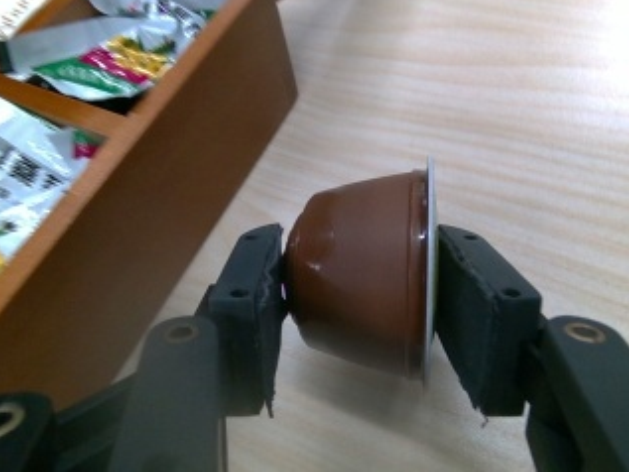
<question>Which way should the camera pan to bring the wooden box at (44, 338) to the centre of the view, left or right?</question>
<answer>Left</answer>
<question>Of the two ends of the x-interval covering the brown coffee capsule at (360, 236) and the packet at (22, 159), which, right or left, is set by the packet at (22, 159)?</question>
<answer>Left</answer>
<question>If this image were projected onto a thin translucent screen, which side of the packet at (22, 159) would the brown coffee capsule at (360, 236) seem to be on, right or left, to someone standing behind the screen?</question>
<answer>Left</answer>
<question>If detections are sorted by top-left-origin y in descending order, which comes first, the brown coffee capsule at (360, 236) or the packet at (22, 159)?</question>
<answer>The brown coffee capsule</answer>
